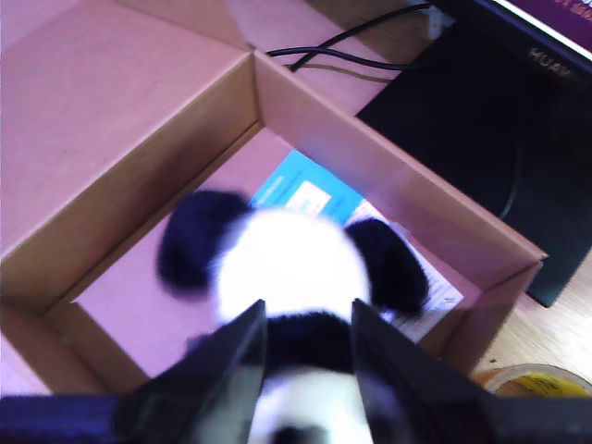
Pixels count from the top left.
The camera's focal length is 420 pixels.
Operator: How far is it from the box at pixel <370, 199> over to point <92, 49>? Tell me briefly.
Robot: Roughly 22.5 cm.
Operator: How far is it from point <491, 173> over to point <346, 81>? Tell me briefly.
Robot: Roughly 13.3 cm.
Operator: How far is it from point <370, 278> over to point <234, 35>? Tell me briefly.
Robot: Roughly 17.5 cm.
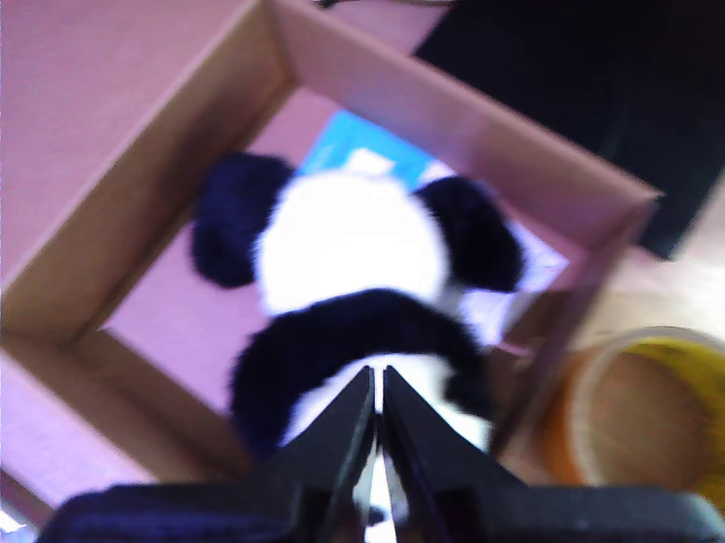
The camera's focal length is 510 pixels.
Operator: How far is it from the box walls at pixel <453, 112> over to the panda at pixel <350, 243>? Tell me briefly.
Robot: Roughly 8.9 cm.
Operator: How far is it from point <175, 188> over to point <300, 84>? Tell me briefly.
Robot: Roughly 10.0 cm.
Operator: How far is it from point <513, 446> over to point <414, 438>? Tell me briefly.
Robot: Roughly 12.1 cm.
